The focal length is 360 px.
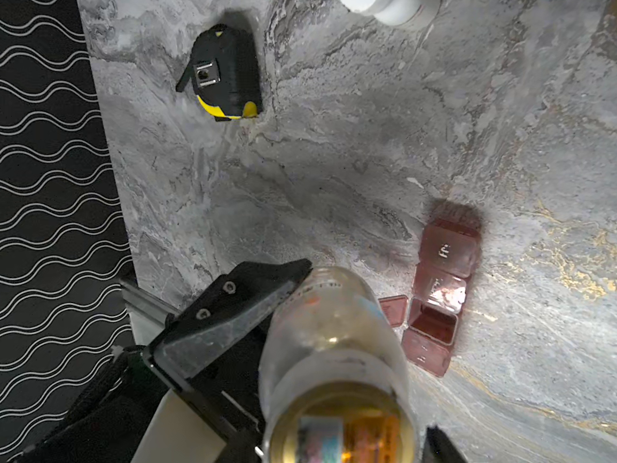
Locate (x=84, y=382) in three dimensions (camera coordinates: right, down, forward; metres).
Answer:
(-0.406, 0.261, 0.688)

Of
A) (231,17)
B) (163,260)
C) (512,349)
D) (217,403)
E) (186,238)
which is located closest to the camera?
(217,403)

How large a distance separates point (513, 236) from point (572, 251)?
35mm

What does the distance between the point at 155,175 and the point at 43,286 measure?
28.2cm

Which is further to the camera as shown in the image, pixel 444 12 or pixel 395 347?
pixel 444 12

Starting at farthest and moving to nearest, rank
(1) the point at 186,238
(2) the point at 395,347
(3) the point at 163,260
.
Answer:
(3) the point at 163,260 → (1) the point at 186,238 → (2) the point at 395,347

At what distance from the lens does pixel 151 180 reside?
21.15 inches

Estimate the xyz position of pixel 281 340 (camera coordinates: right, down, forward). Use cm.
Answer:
(-0.8, 3.4, 11.7)

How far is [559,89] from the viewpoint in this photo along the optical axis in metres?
0.198

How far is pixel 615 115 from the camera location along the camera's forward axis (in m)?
0.184

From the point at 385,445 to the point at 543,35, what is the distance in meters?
0.223

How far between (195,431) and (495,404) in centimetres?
22.7

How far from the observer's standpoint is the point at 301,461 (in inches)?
3.41

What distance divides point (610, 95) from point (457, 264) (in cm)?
12.3

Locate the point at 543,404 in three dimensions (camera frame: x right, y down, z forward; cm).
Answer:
(17.5, 12.1, 24.7)

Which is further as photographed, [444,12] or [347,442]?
[444,12]

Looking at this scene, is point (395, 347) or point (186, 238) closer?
point (395, 347)

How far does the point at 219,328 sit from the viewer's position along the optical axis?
164mm

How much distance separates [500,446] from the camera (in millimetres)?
278

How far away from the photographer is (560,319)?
22.6cm

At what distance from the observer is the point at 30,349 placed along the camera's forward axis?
24.22 inches

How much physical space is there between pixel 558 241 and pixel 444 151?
9.3 cm

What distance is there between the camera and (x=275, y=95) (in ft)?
1.125
